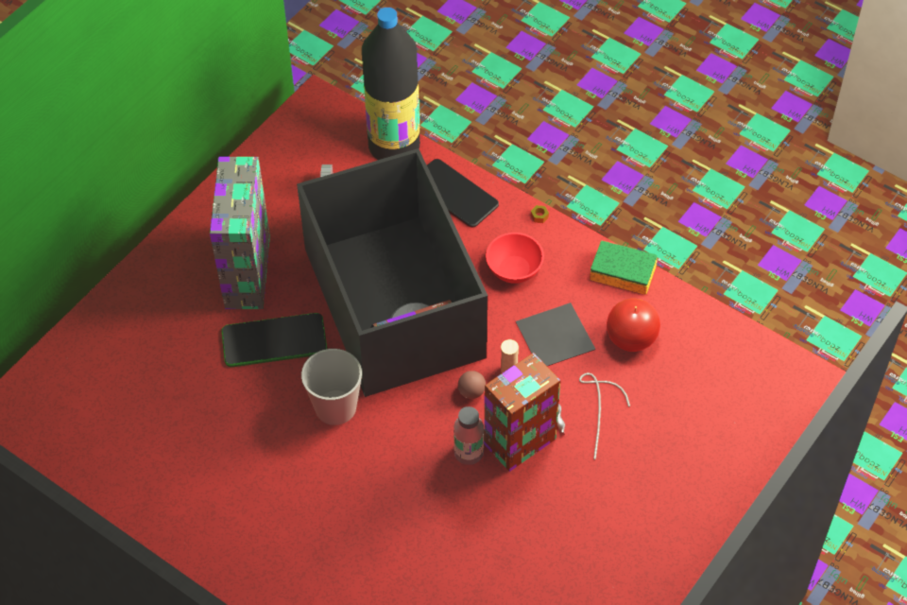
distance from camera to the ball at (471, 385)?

Roughly 2.67 meters from the viewpoint.

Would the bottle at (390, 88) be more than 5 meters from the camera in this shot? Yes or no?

no

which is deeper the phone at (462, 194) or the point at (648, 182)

The point at (648, 182) lies farther out.

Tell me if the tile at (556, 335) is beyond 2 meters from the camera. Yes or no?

yes

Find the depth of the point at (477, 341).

2.70 meters.

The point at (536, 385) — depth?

2.52 meters.

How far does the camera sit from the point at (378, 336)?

The depth is 2.59 meters.

